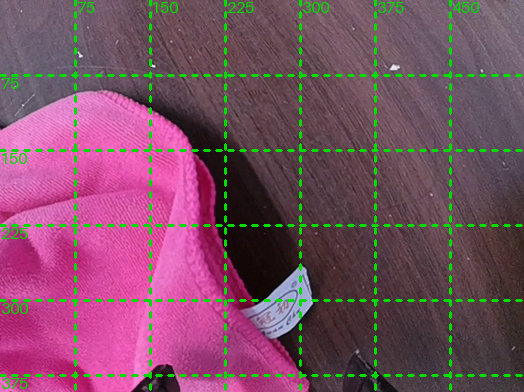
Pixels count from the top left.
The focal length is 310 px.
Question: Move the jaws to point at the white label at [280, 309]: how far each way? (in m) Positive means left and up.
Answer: [-0.007, 0.010]

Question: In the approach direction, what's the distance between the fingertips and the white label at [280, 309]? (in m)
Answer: 0.026

